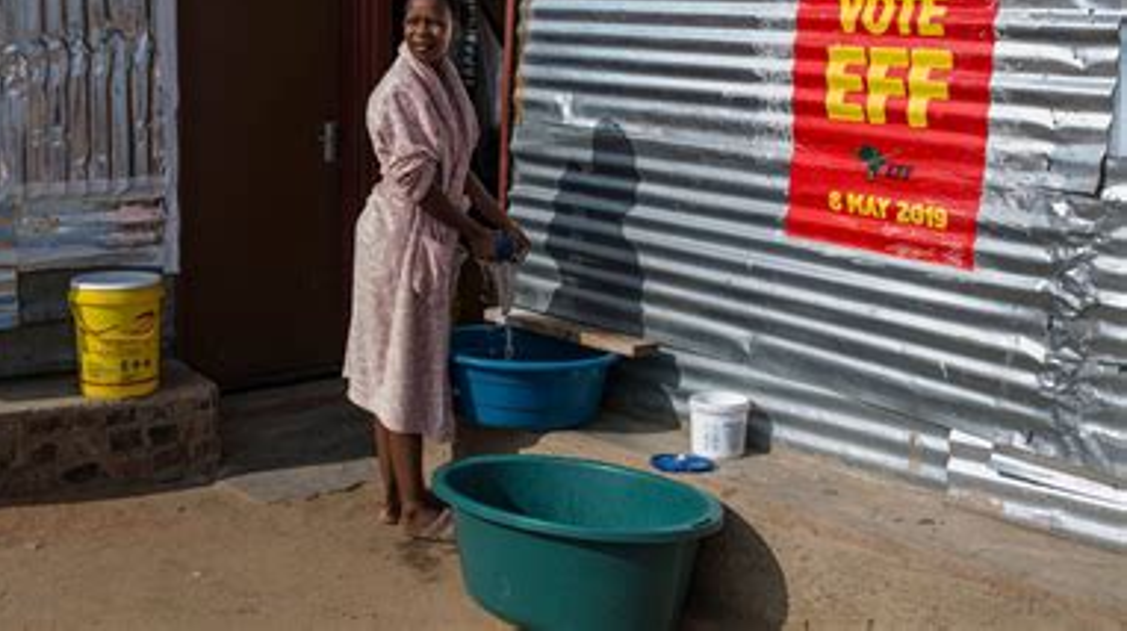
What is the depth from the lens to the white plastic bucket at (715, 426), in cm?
456.2
